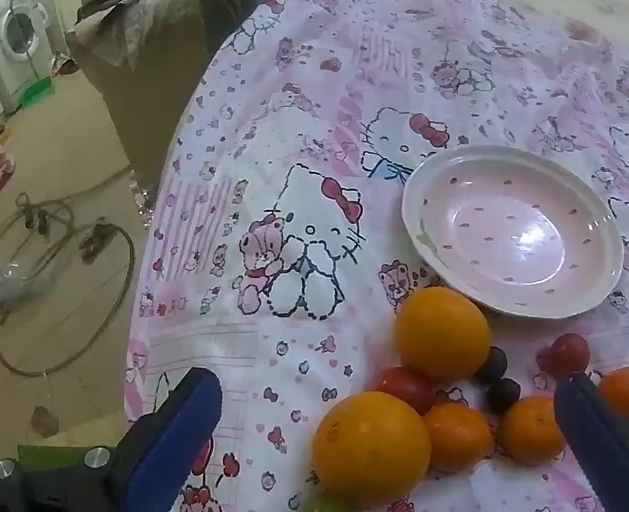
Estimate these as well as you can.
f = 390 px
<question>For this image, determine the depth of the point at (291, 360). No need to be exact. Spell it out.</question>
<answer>two hundred thirty-seven millimetres</answer>
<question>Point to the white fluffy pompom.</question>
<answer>not visible</answer>
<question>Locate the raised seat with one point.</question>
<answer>no raised seat visible</answer>
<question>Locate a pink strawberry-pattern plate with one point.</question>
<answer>(512, 230)</answer>
